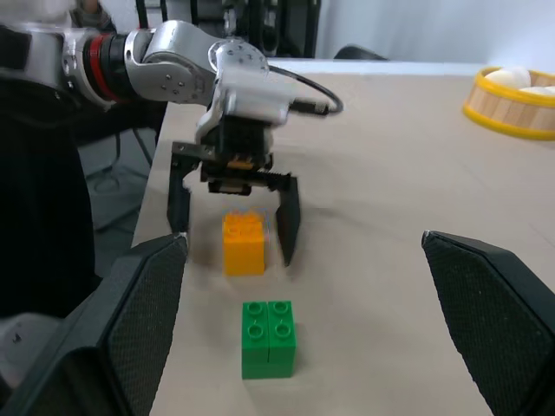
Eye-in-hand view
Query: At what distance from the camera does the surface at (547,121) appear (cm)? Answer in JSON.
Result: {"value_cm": 50.8}
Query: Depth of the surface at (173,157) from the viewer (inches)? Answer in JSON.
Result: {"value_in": 10.2}
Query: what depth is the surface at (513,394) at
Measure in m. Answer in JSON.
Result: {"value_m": 0.065}
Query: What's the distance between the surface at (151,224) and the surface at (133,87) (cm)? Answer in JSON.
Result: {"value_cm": 11.8}
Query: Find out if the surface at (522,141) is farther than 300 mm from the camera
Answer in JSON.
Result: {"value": true}
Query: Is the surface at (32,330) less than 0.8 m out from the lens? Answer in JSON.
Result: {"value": true}
